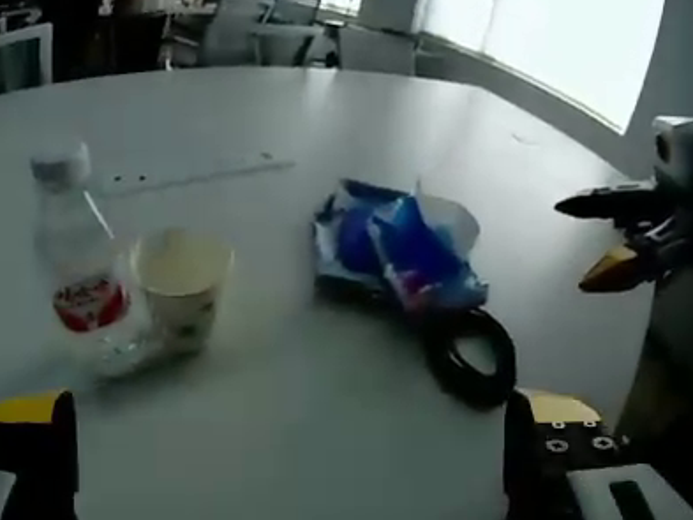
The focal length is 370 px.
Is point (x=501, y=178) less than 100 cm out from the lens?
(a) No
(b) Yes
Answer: b
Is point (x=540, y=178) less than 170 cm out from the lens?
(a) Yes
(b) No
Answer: a
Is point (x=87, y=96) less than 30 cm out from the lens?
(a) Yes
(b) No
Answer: b
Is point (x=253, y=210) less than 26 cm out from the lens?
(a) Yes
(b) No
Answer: b
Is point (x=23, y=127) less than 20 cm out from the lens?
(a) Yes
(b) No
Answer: b
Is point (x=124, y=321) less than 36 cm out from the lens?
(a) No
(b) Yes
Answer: b
